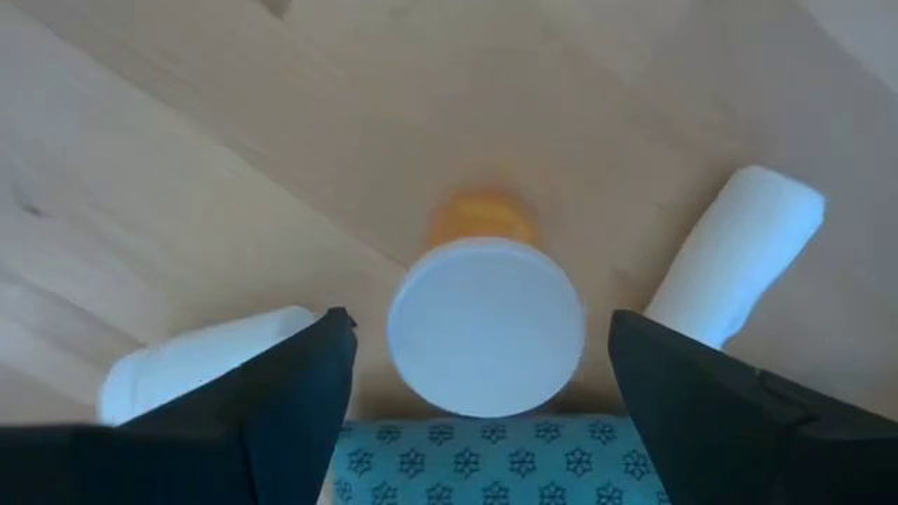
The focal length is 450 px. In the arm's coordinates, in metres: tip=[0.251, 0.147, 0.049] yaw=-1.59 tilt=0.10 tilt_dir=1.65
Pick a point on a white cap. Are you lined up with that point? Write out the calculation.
White cap: at (486, 327)
Going straight down, the gripper lands at: (492, 330)
Gap right in the picture ≈ -0.002 m
Gap up in the picture ≈ 0.005 m
Picture right, in the arm's axes = (cos(yaw), sin(yaw)) = (cos(-1.59), sin(-1.59)) = (-0.019, -1.000)
Picture up, in the arm's axes = (-sin(yaw), cos(yaw)) = (1.000, -0.019)
Move = gap right × picture right + gap up × picture up = -0.002 × (-0.019, -1.000) + 0.005 × (1.000, -0.019) = (0.005, 0.002) m
Target = tip + move = (0.251, 0.147) + (0.005, 0.002) = (0.256, 0.149) m
Distance to move = √(0.005² + 0.002²) = 0.005 m
Lined up (within 0.02 m)? 0.005 < 0.02, so yes
